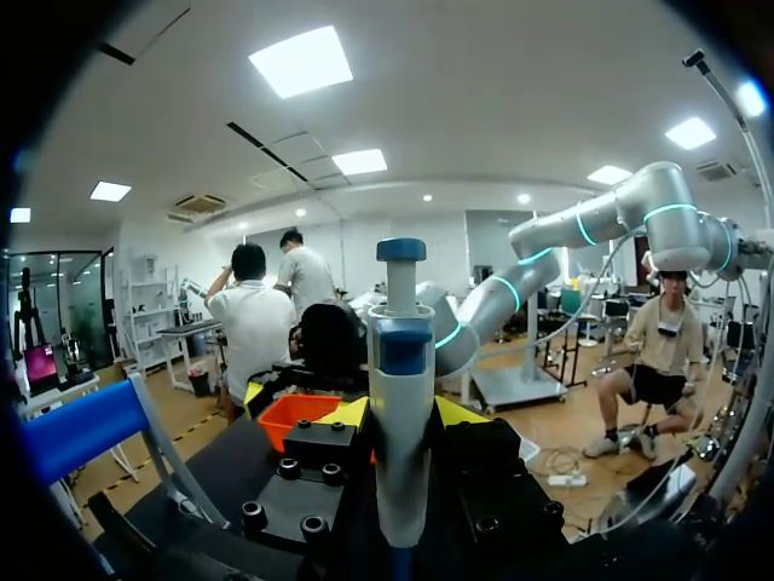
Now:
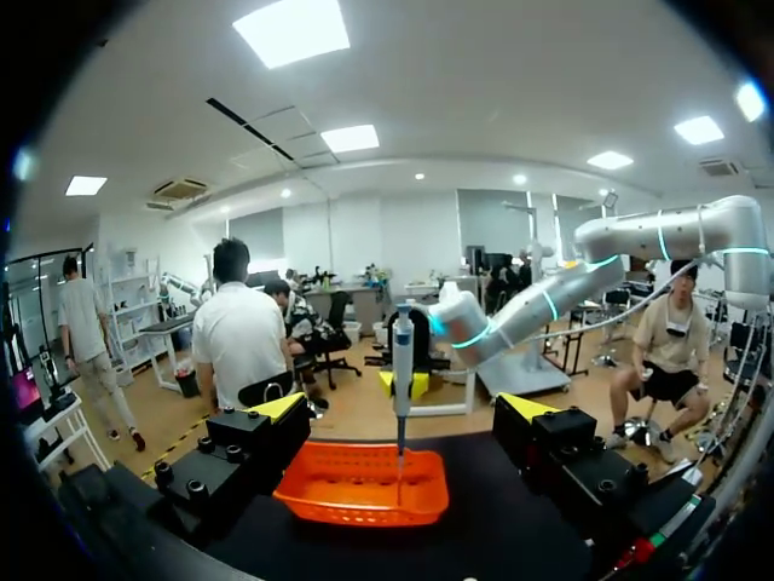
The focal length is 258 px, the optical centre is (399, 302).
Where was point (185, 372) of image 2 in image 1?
[198, 372]
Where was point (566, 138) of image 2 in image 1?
[564, 155]
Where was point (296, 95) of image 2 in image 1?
[308, 121]
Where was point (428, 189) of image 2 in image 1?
[437, 211]
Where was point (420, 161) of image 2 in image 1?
[426, 183]
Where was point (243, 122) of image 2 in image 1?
[260, 145]
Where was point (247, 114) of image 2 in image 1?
[264, 138]
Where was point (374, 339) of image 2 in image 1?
hidden
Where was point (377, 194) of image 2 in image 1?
[388, 215]
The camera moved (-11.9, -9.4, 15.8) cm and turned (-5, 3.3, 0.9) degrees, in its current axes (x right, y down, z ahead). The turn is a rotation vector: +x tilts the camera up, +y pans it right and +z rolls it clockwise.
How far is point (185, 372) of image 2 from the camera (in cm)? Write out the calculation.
Same point in image 1: (198, 372)
Lens distortion: too large to triangulate
Estimated depth: about 192.2 cm
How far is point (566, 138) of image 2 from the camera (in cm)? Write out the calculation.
Same point in image 1: (564, 155)
Lens distortion: too large to triangulate
Estimated depth: about 219.9 cm
